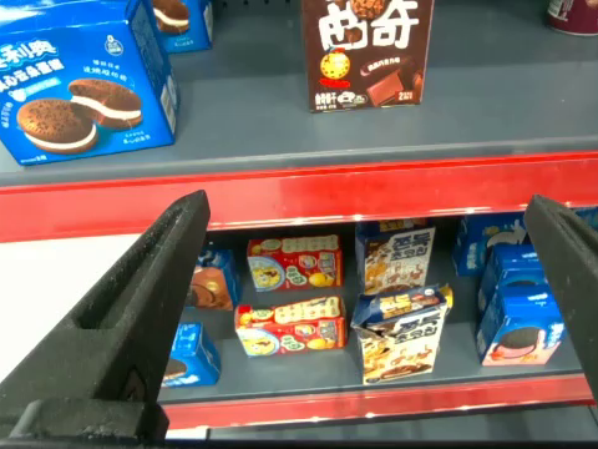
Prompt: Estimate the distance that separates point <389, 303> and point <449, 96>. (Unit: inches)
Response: 11

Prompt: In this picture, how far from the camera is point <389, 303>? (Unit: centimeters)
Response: 52

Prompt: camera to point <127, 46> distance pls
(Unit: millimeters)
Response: 261

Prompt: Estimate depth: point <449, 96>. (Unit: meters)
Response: 0.33

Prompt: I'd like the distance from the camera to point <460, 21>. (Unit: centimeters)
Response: 44

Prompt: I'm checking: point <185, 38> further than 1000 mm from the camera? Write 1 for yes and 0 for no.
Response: 0

